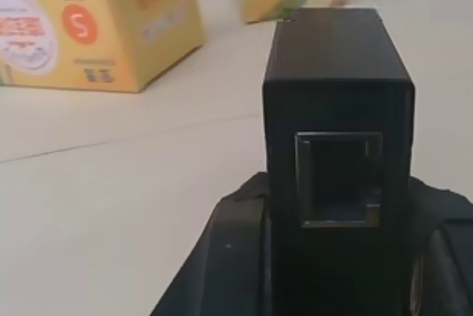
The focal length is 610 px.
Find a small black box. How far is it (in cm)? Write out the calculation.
Pixel: (339, 97)
Opposite edges: (271, 213), (407, 213)
Size in the image = 407 - 271 = 136 px
True size ≈ 1.8 cm
Depth = focal length · true size / size in the image = 610 · 1.8 / 136 = 8.1 cm
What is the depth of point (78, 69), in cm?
28.5
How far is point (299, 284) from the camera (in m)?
0.084
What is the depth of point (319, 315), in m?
0.085
